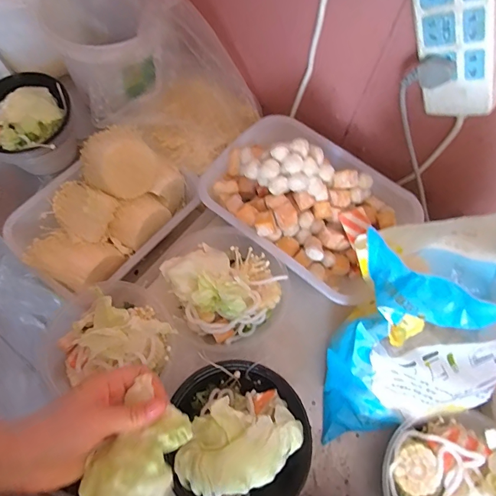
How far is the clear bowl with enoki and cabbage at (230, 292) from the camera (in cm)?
52.6
